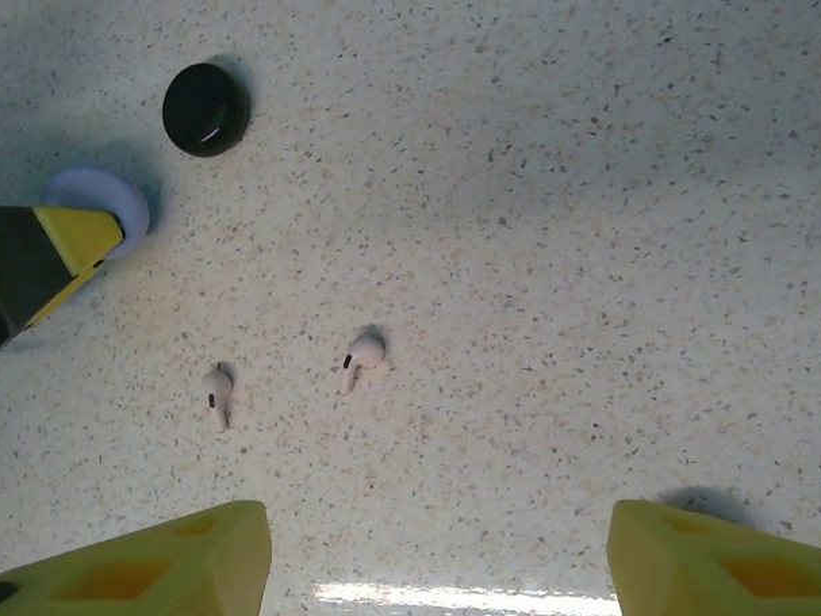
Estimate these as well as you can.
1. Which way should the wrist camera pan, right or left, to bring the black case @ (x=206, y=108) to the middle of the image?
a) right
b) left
b)
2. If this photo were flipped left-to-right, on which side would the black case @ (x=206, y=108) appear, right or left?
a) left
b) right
b)
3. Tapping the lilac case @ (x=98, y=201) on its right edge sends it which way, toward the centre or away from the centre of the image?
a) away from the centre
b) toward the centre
a)
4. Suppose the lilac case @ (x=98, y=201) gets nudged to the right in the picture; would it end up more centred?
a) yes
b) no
a)
